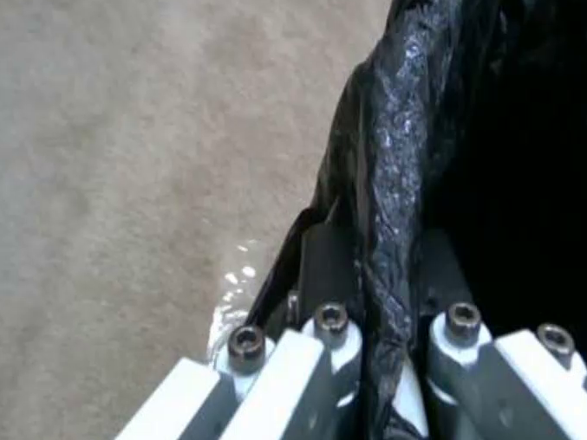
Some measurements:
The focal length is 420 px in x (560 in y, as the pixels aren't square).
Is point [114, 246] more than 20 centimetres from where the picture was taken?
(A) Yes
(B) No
(A) Yes
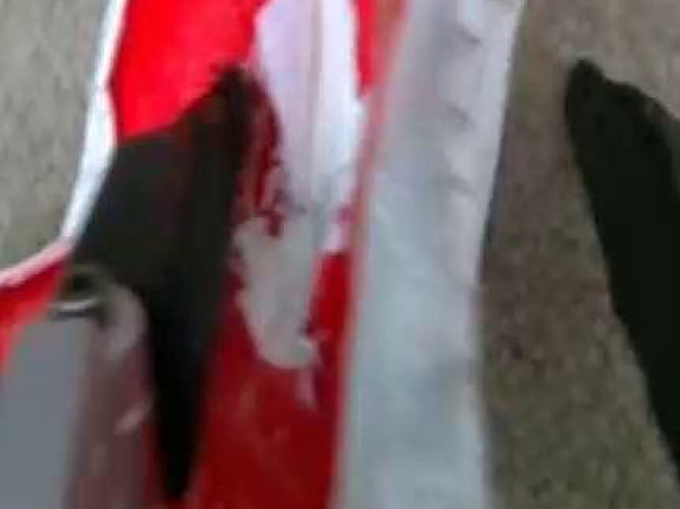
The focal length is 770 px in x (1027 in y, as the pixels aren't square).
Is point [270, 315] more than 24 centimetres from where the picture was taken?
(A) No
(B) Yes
(A) No
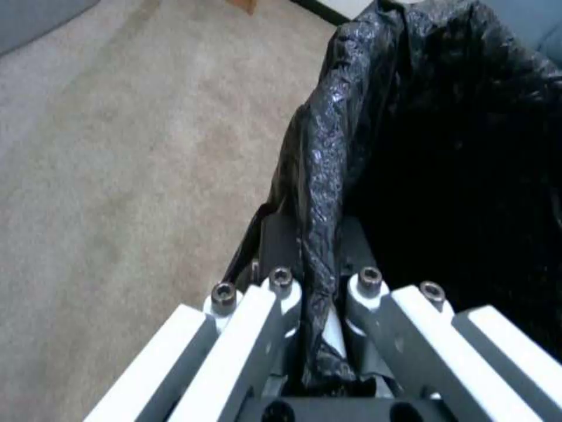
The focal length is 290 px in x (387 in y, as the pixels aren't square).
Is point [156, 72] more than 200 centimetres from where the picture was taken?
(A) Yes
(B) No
(B) No
